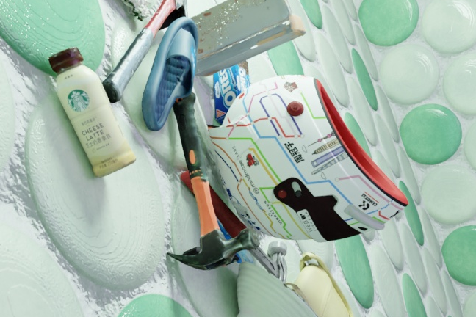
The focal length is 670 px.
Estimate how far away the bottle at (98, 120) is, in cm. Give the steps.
Edges: (62, 50), (118, 170)
Physical size ≈ 16.8 cm
Size in the image = sqrt((118 - 62)^2 + (170 - 50)^2) = 132 px
Distance from the camera = focal length * physical size / size in the image = 670 * 16.8 / 132 = 85.3 cm
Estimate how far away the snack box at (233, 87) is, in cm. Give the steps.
Edges: (244, 61), (217, 124)
Physical size ≈ 13.6 cm
Size in the image = sqrt((244 - 217)^2 + (124 - 61)^2) = 69 px
Distance from the camera = focal length * physical size / size in the image = 670 * 13.6 / 69 = 132.1 cm
